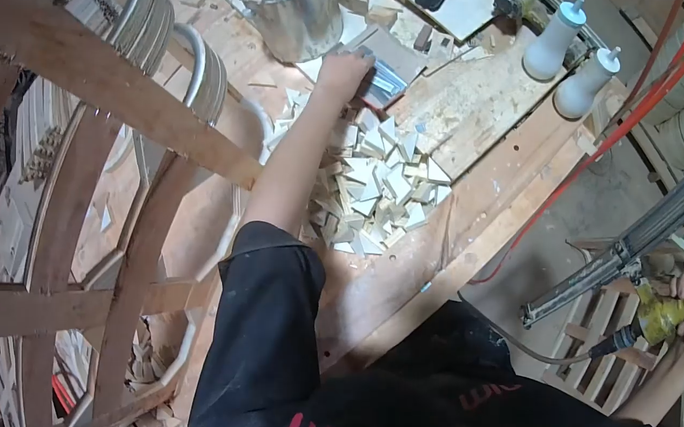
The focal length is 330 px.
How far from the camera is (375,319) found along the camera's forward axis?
1.616ft

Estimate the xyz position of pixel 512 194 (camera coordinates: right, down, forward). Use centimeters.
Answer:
(28.0, -3.2, 49.8)

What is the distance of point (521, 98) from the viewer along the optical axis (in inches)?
19.29

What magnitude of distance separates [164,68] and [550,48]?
0.849 metres

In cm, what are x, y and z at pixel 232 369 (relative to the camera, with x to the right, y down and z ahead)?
(-7.2, 10.0, 19.0)

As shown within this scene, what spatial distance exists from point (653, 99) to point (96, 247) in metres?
1.168

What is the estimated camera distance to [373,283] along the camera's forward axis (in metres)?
0.508

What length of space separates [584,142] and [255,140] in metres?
0.635

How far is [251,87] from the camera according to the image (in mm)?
617

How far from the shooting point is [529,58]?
0.457m

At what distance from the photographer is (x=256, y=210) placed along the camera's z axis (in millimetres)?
302

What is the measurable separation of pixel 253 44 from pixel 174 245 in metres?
0.463

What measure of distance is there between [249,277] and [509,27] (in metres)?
0.704

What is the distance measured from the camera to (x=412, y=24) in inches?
23.23

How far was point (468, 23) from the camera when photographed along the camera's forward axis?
54.1 cm

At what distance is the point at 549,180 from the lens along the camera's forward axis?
52.6cm

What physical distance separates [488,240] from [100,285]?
22.72 inches

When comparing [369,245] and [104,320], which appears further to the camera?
[369,245]

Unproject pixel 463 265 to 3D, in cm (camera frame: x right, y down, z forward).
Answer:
(20.5, 8.8, 53.2)
